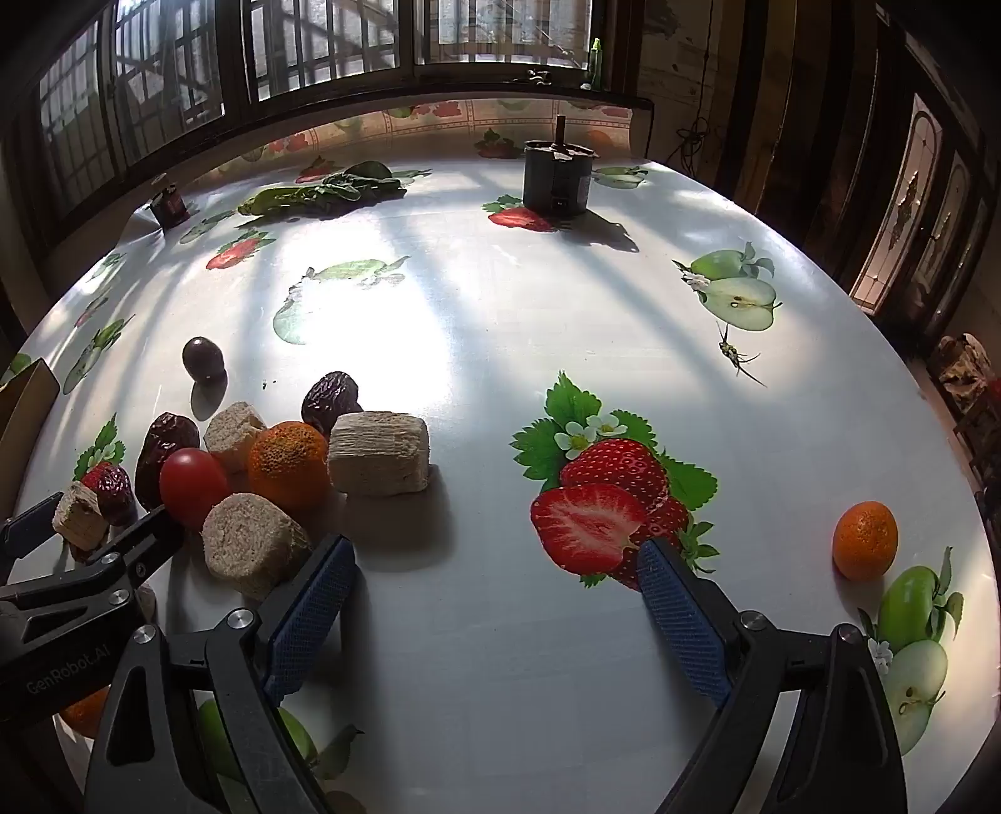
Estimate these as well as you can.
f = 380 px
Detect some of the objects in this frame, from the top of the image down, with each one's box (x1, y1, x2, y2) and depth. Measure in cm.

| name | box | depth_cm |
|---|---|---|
| black cylindrical container | [522, 141, 596, 216] | 25.8 |
| green leafy vegetable | [238, 161, 405, 216] | 31.0 |
| green leafy vegetable | [545, 371, 601, 430] | 15.6 |
| beige cylindrical chunk | [204, 401, 267, 473] | 12.4 |
| green leafy vegetable | [611, 410, 656, 452] | 14.8 |
| beige cylindrical chunk | [328, 411, 429, 496] | 11.3 |
| green leafy vegetable | [511, 419, 566, 491] | 13.9 |
| orange tangerine | [247, 421, 329, 512] | 10.8 |
| green leafy vegetable | [655, 453, 718, 512] | 13.2 |
| beige cylindrical chunk | [201, 493, 312, 599] | 8.8 |

